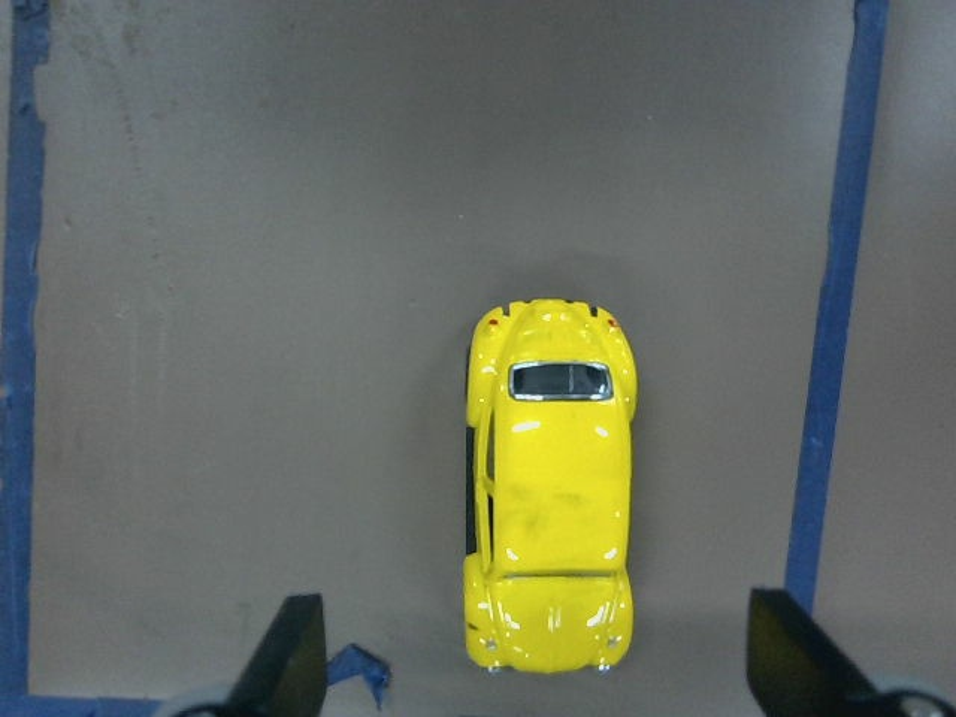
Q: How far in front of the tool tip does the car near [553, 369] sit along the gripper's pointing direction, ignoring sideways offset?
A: approx. 2.4 cm
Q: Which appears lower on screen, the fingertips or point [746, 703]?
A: point [746, 703]
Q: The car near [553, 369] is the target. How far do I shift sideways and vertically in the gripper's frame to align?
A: right: 0.6 cm; up: 5.4 cm
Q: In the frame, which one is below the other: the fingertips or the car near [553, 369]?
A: the fingertips
